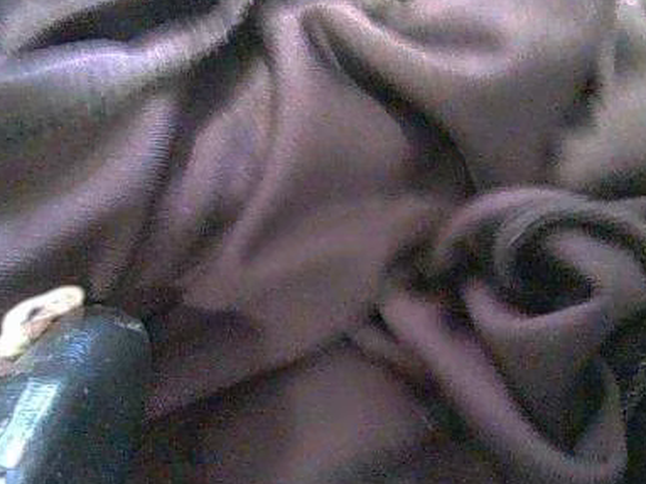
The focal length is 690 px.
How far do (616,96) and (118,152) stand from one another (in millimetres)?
73

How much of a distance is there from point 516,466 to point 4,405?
5.8cm

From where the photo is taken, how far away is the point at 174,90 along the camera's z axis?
0.344ft

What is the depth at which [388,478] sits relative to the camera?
0.295ft

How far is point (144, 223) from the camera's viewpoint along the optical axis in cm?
9.6

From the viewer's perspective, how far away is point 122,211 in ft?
0.31

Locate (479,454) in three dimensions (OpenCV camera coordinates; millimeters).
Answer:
(21, 28, 89)

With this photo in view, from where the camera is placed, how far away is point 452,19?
10.7 centimetres

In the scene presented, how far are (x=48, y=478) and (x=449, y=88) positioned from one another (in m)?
0.07

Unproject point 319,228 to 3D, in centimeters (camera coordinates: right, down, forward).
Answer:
(-0.1, -0.2, 10.1)

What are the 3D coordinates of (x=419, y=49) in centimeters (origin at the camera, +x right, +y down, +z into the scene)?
(1.4, -2.9, 10.6)

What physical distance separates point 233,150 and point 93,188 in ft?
0.07

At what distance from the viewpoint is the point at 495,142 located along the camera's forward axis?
0.10 metres

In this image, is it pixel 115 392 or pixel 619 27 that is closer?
pixel 115 392

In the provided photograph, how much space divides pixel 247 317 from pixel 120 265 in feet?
0.06

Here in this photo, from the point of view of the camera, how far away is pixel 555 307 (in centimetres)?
8.4

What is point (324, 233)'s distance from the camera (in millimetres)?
101

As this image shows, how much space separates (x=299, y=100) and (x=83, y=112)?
1.22 inches

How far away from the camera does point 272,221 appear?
98mm
